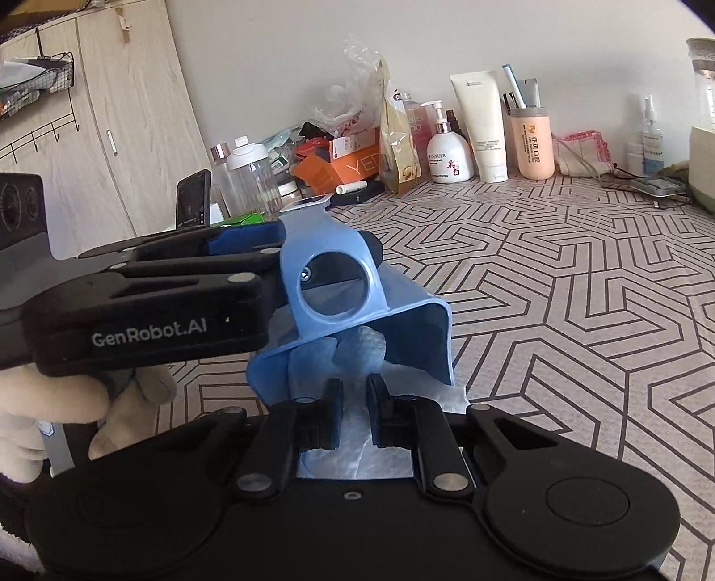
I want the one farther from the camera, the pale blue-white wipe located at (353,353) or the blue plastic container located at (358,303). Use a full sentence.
Between the pale blue-white wipe located at (353,353) and the blue plastic container located at (358,303), the one lying at greater depth is the pale blue-white wipe.
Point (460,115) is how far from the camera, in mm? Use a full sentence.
Point (460,115) lies at roughly 522 millimetres from the camera.
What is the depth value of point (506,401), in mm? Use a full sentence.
Point (506,401) sits 142 millimetres from the camera.
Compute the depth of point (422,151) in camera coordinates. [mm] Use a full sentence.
Seen from the camera, point (422,151) lies at a depth of 525 millimetres.
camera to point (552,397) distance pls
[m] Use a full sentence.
The camera is separated from point (552,397) by 0.134 metres.
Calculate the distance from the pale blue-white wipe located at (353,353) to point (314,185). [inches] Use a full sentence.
The straight-line distance between the pale blue-white wipe located at (353,353) and point (314,185) is 20.5 inches.
